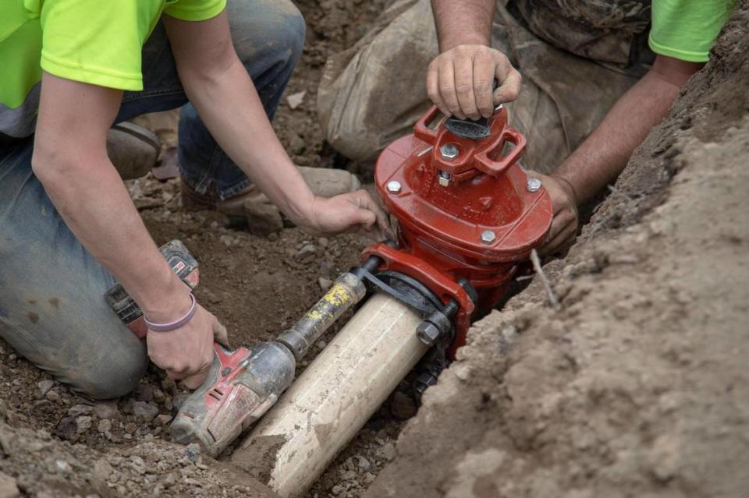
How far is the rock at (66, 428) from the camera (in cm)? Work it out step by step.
Endpoints: (68, 416), (68, 440)
True size ≈ 6.5 cm
Size in pixels = 440 - 416 = 24 px
Focal length ≈ 760 px
Distance from the camera = focal length × true size / size in pixels = 760 × 6.5 / 24 = 205.8 cm
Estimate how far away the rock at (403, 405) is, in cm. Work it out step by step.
Endpoints: (402, 392), (402, 420)
True size ≈ 8.4 cm
Size in pixels = 420 - 392 = 28 px
Distance from the camera = focal length × true size / size in pixels = 760 × 8.4 / 28 = 228.0 cm
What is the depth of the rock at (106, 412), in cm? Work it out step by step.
Endpoints: (93, 410), (118, 411)
True size ≈ 7.1 cm
Size in pixels = √((118 - 93)² + (411 - 410)²) = 25 px
Distance from the camera = focal length × true size / size in pixels = 760 × 7.1 / 25 = 215.8 cm
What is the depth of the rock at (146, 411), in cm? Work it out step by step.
Endpoints: (131, 411), (158, 411)
True size ≈ 7.6 cm
Size in pixels = 158 - 131 = 27 px
Distance from the camera = focal length × true size / size in pixels = 760 × 7.6 / 27 = 213.9 cm
